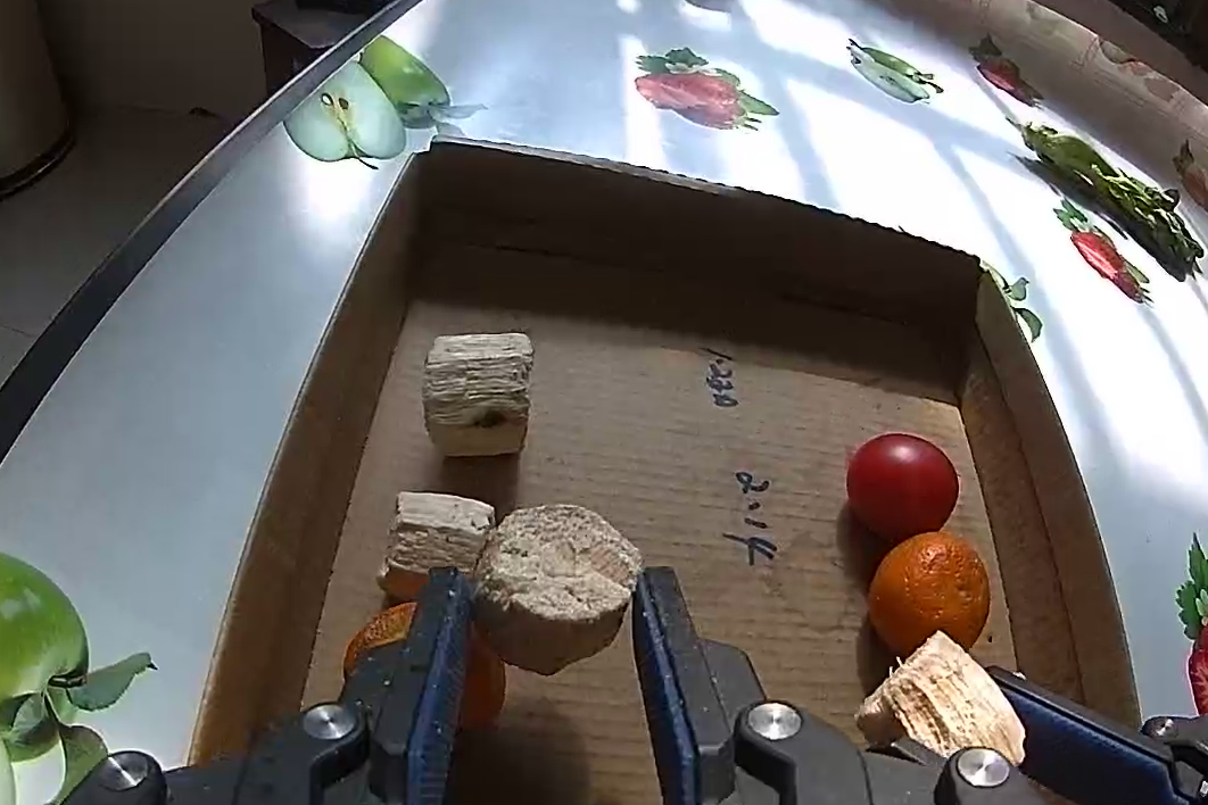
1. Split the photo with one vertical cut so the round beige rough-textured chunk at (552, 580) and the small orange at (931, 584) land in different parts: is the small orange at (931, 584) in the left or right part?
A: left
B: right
B
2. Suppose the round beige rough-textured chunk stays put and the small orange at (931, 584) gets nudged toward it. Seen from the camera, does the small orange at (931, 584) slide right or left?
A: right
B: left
B
